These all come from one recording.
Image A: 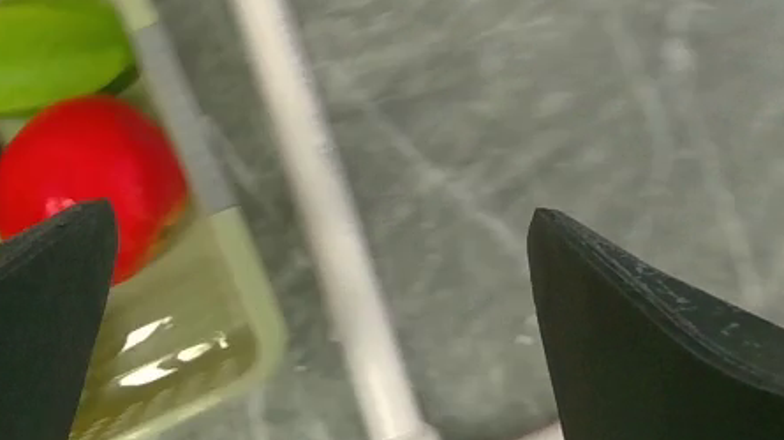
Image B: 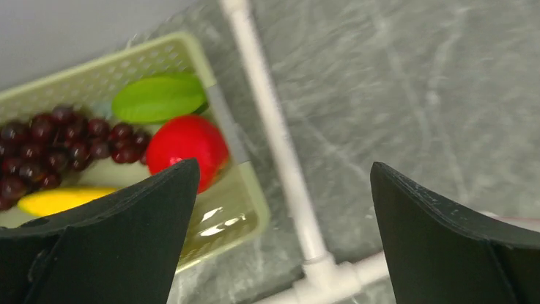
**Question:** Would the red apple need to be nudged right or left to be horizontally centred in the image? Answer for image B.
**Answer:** Right.

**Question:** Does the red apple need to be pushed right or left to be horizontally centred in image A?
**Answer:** Right.

